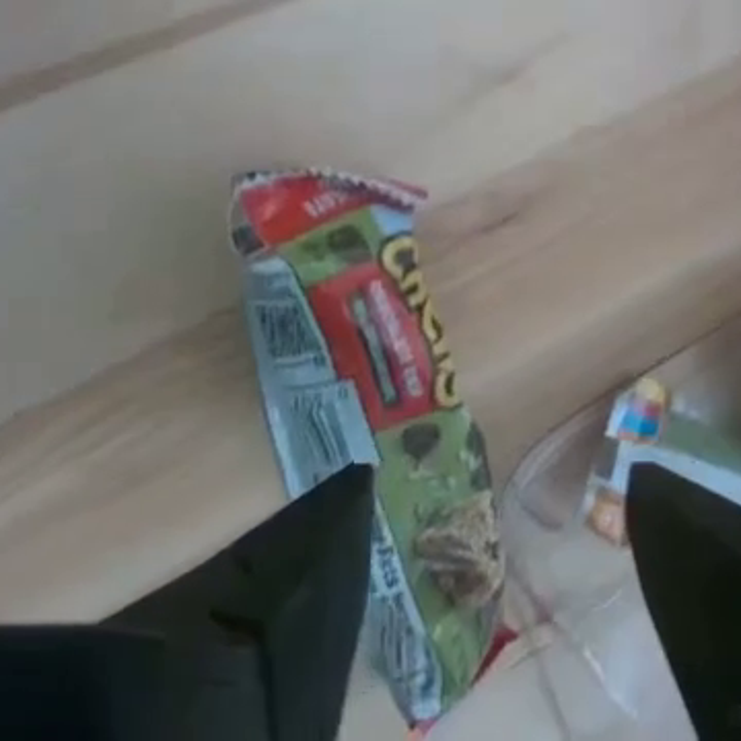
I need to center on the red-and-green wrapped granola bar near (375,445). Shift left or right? My answer: left.
